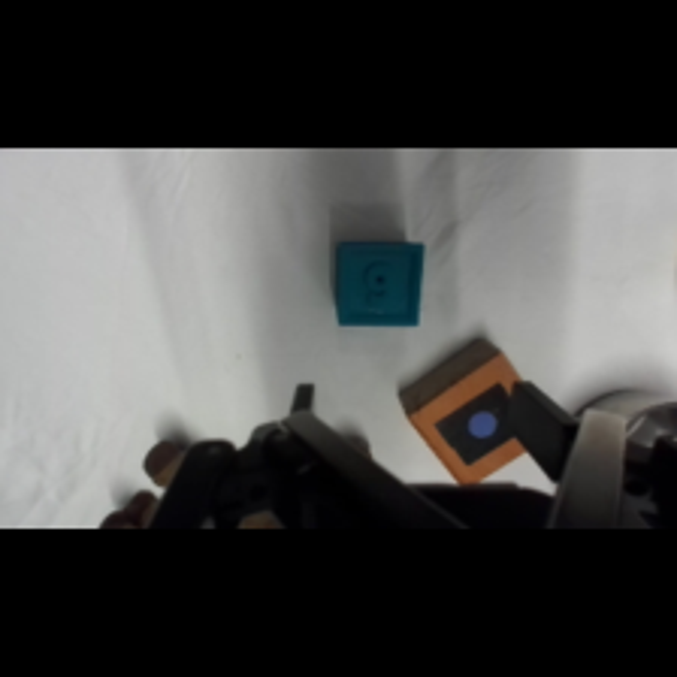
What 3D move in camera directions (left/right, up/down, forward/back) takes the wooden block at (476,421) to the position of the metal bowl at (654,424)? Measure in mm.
Right 171 millimeters, then down 11 millimeters, then forward 36 millimeters.
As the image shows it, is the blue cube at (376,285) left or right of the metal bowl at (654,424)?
Left.
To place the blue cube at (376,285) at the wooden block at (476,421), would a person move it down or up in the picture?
Down.
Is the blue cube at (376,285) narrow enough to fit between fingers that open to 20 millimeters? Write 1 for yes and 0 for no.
0
